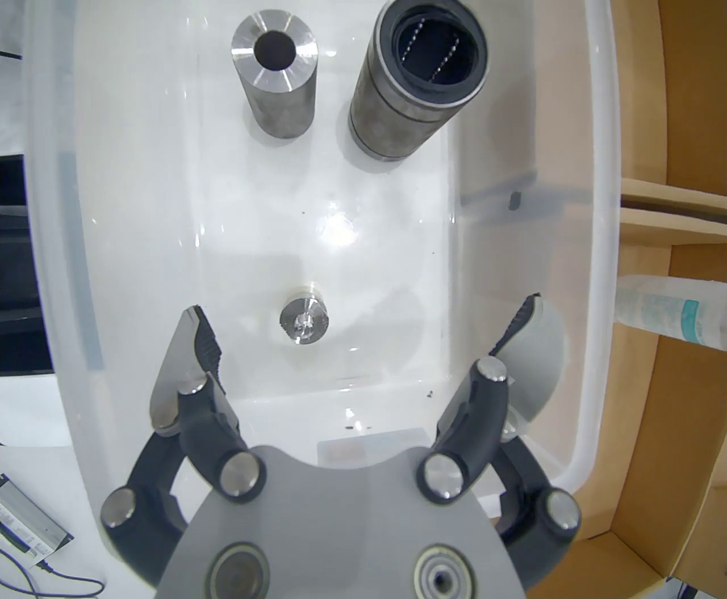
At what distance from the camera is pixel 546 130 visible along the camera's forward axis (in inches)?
4.46

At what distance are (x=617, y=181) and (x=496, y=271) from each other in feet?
0.228

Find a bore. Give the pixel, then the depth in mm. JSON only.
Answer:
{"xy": [275, 51], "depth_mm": 119}

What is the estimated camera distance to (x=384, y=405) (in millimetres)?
204

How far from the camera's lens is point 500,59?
0.439ft

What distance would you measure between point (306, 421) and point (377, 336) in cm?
8.1

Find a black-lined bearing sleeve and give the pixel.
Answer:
(421,74)

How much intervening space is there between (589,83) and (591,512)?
0.387 meters

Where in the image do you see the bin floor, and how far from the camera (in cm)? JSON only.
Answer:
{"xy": [397, 237], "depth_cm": 18.6}

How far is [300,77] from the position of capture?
11.7 cm

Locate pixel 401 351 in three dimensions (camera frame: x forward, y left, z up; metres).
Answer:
(0.199, -0.035, -0.046)

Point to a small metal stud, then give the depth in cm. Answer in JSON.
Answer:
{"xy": [305, 320], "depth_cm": 13.5}

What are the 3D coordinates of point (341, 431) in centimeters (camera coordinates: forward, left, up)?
(20.1, 0.9, -10.6)

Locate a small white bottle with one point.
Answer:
(665, 318)

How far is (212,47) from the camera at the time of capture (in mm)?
153

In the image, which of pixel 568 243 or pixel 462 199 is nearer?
pixel 568 243

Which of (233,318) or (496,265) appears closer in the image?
(496,265)

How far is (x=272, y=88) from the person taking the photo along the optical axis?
0.117 meters

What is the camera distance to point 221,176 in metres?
0.164

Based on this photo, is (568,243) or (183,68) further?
(183,68)

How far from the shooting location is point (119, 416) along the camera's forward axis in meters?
0.173

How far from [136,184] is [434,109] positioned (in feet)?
0.552
